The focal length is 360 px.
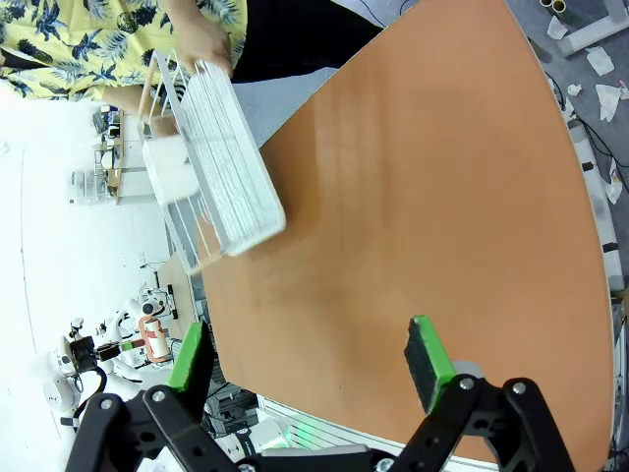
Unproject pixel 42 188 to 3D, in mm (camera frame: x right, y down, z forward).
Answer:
(-3105, -623, 3181)

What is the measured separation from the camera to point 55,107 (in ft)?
11.036

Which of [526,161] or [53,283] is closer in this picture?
[526,161]

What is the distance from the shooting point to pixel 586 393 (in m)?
0.261

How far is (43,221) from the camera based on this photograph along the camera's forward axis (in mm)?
3136

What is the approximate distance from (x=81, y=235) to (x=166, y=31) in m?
3.638

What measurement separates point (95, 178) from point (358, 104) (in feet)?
13.442

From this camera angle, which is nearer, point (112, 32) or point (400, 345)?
point (400, 345)

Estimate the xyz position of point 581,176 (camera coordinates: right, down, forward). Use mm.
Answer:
(253, -63, 267)

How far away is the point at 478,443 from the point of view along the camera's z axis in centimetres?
37.2

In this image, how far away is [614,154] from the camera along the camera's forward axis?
0.755 m

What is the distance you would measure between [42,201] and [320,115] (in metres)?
4.009

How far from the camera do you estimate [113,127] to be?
332.8 cm

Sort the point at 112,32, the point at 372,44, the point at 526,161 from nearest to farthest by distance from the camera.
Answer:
1. the point at 526,161
2. the point at 372,44
3. the point at 112,32

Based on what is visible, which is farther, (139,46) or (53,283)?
(53,283)

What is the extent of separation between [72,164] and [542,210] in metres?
4.494

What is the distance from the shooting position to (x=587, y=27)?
0.693 metres

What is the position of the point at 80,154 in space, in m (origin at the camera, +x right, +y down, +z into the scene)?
(-2.814, -1.054, 3.522)

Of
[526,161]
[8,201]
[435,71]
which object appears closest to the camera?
[526,161]

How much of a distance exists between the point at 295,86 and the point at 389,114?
1823 millimetres

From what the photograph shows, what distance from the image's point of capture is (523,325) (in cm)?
32.9

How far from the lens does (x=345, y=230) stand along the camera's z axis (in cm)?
57.5

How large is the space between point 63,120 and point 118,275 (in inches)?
82.26
